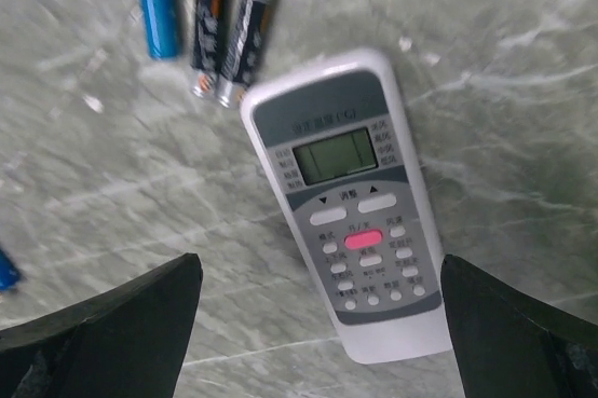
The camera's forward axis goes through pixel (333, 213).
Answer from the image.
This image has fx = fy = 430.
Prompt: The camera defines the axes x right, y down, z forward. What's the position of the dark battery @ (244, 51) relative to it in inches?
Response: (-1.2, -2.2, 5.6)

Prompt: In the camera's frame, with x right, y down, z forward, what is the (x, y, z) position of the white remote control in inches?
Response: (-0.1, -1.2, 5.6)

